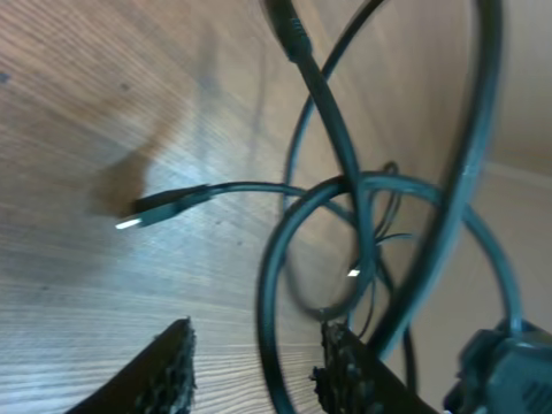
(1) At what distance from the camera does point (125, 277) appear, in inches? No need to be exact.
Solution: 9 in
(2) Tell me the distance between the camera and point (399, 165). Measure in inches. No need to be exact.
Solution: 21 in
(3) Which would the camera see as farther away: point (162, 100) or point (354, 130)?
Solution: Point (354, 130)
(4) Tell me the distance from the viewpoint to point (194, 137). Measure in inches. No need to be exact.
Solution: 9 in
(5) Depth to point (269, 232), please. Measure in inches. No need to be exact.
Solution: 13 in
(6) Less than 3.5 in between the lens and point (150, 391)?
Solution: Yes
